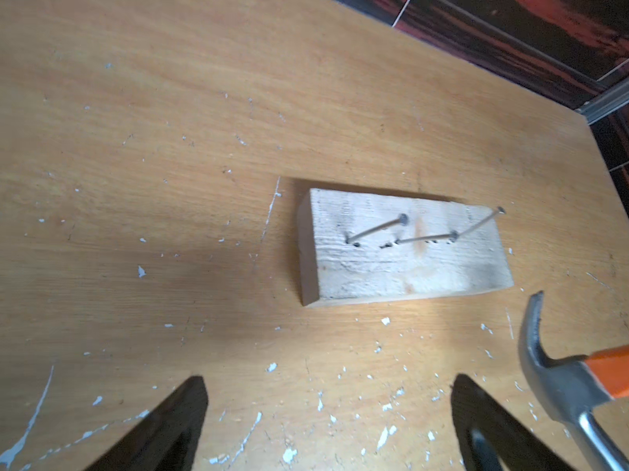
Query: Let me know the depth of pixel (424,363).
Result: 0.230 meters
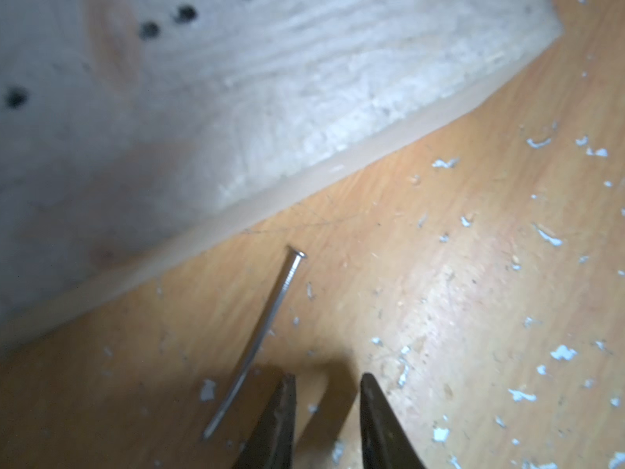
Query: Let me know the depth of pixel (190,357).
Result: 0.095 meters
